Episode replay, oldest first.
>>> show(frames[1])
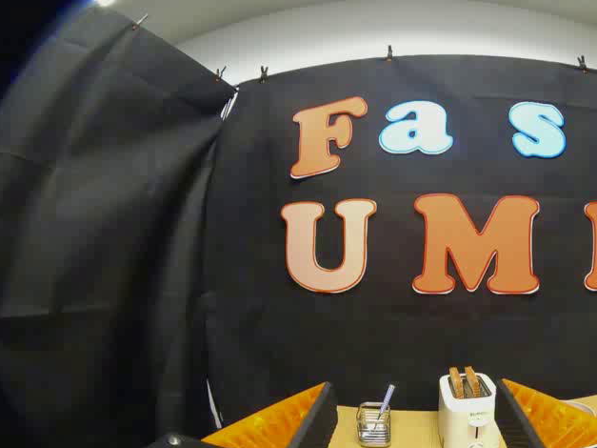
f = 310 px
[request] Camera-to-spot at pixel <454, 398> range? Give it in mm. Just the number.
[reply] 444
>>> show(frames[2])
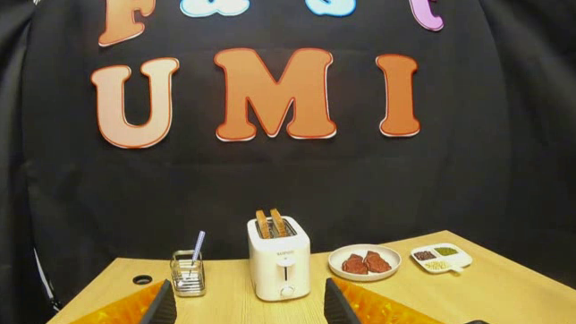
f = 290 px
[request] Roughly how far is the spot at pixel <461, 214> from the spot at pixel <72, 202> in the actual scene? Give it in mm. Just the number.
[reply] 1354
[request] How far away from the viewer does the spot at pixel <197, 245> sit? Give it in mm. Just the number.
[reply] 642
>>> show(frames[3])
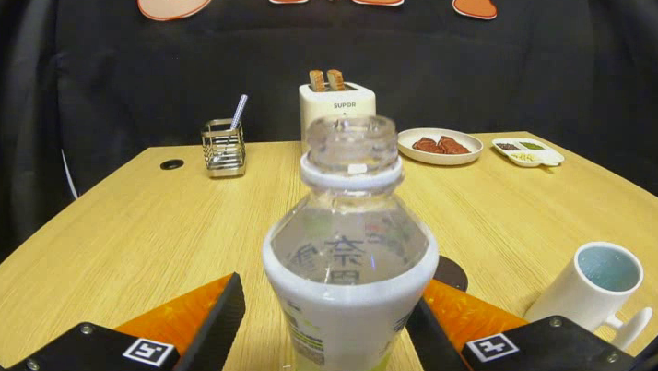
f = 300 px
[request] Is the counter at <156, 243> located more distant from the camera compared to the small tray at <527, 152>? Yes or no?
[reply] no
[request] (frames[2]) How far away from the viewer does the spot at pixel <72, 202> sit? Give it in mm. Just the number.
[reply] 750
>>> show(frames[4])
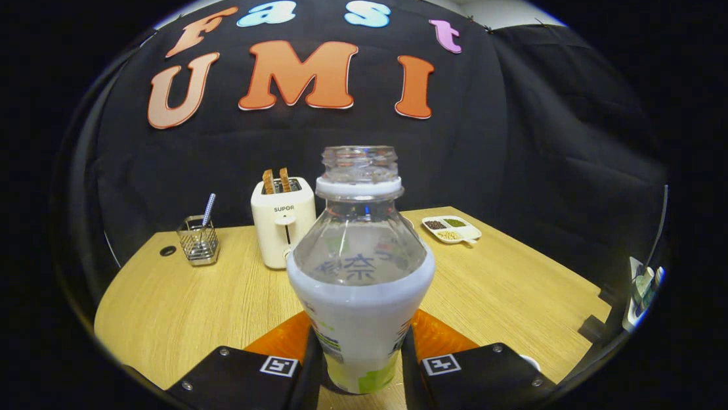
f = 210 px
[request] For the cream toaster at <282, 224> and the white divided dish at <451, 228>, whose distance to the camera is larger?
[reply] white divided dish
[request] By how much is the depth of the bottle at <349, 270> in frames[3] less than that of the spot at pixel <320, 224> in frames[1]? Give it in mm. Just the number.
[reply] 827
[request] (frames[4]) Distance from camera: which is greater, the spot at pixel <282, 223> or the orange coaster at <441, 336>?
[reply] spot at pixel <282, 223>
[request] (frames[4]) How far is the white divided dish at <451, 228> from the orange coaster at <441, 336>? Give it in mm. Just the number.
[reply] 513
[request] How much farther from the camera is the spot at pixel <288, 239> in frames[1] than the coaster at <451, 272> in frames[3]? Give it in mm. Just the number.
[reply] 656
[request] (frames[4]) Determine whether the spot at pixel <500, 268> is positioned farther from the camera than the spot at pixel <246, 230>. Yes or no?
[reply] no
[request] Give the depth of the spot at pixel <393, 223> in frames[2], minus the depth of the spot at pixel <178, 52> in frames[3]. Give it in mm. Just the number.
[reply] 270
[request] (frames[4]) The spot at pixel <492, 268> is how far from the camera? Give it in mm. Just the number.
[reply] 395
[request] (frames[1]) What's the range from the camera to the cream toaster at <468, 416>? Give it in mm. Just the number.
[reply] 399
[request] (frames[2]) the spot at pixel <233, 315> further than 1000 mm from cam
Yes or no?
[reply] no
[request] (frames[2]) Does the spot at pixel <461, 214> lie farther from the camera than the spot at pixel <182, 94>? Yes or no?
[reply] yes
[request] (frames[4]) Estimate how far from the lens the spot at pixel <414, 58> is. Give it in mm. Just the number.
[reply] 595
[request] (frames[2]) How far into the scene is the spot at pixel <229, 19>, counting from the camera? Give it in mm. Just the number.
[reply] 790
